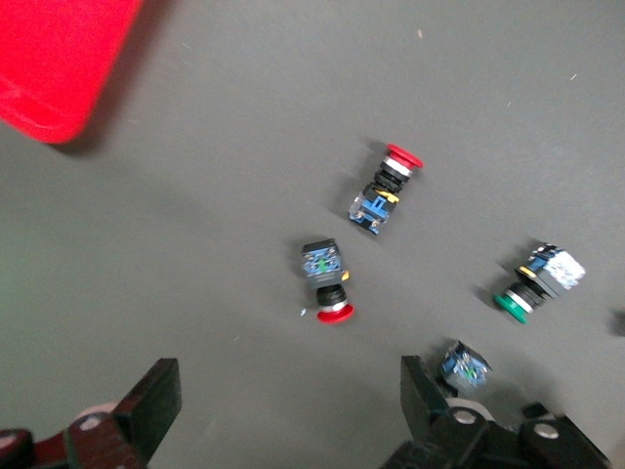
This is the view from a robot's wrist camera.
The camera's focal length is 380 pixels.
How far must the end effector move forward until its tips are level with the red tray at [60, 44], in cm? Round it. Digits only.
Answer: 20
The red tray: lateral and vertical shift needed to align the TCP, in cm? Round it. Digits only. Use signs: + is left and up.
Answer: (+22, +22)
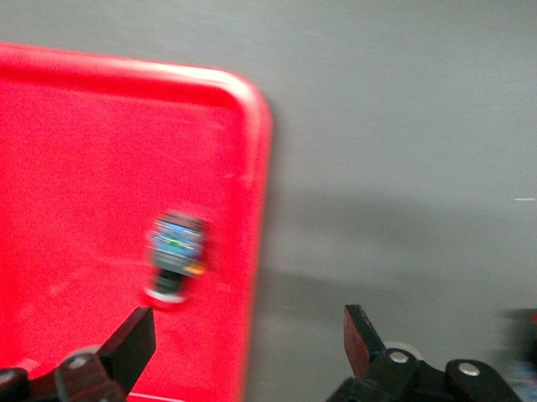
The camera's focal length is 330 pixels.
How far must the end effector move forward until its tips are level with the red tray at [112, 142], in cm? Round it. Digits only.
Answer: 11
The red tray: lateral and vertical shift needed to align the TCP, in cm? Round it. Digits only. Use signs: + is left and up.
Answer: (+12, +10)
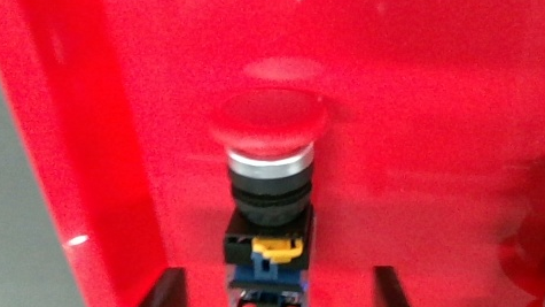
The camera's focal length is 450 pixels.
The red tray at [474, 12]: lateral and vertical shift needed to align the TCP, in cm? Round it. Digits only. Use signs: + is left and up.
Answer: (-6, +10)
